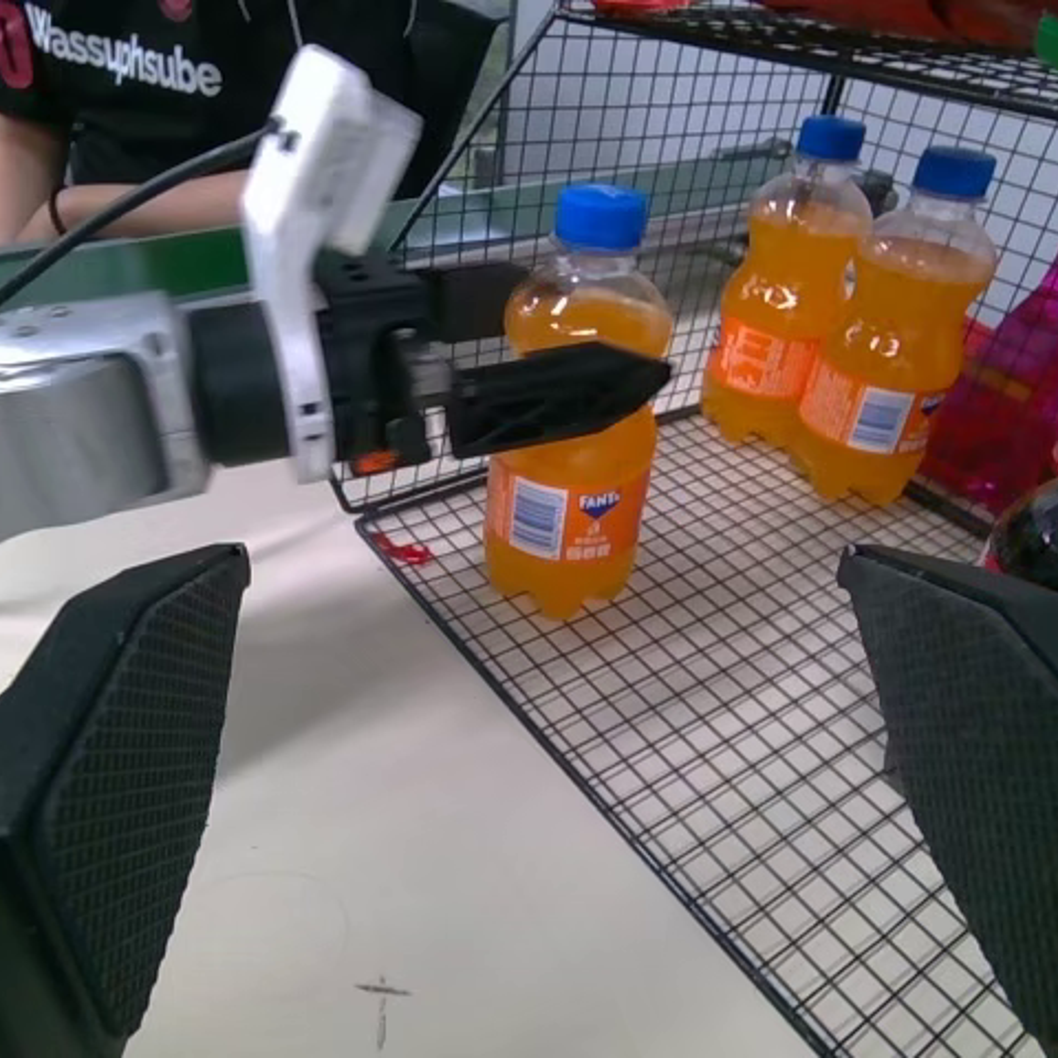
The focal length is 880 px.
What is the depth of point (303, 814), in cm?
27.1
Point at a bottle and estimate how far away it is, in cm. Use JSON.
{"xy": [810, 219], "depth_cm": 40.8}
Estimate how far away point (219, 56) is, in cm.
81.6
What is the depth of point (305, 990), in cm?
22.8
